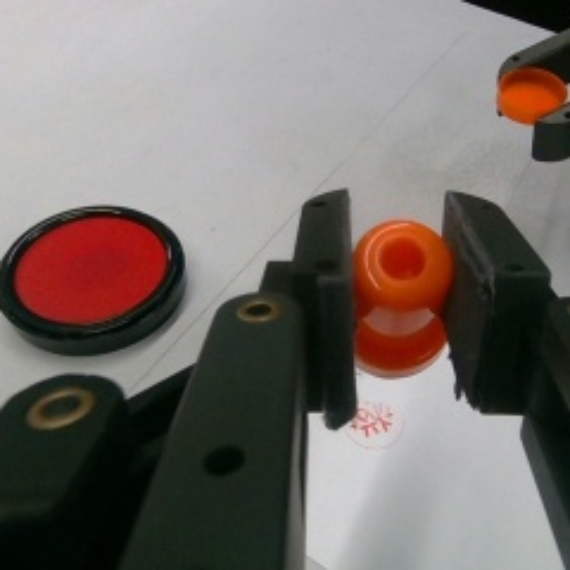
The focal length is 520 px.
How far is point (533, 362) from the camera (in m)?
0.080
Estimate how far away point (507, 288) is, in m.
0.079
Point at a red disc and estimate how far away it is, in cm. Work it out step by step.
Pixel: (89, 271)
Edge pixels: (15, 270), (165, 270)
Size in pixels = 165 − 15 = 150 px
Actual size ≈ 5.5 cm
Distance = focal length × actual size ÷ size in pixels = 520 × 5.5 ÷ 150 = 19.1 cm
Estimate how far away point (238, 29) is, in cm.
36.3
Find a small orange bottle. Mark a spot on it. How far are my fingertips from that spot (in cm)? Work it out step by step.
Where the fingertips would meet: at (383, 262), depth ≈ 10.8 cm
Small orange bottle: at (400, 252), depth ≈ 10.0 cm
Forward = object depth − fingertip depth = 10.0 − 10.8 = -0.8 cm
Right of the fingertips ≈ 0.3 cm
Down from the fingertips ≈ -0.2 cm
Distance = √(forward² + right² + down²) = √((-0.8)² + 0.3² + (-0.2)²) = 0.9 cm
